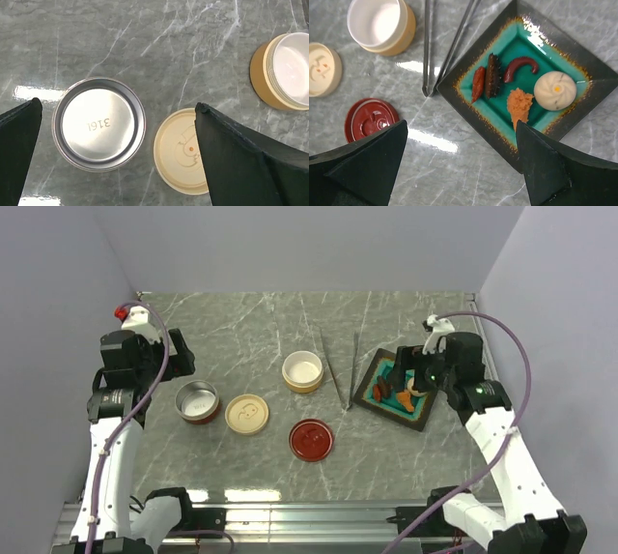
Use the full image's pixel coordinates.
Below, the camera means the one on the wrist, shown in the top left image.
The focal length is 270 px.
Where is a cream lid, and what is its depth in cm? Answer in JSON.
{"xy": [180, 150], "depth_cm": 38.1}
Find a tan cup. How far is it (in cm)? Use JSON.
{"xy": [297, 70], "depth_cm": 42.7}
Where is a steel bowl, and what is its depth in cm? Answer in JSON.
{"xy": [99, 123], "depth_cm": 36.2}
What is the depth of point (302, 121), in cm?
43.1
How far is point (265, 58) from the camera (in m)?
0.391
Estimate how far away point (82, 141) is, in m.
0.354
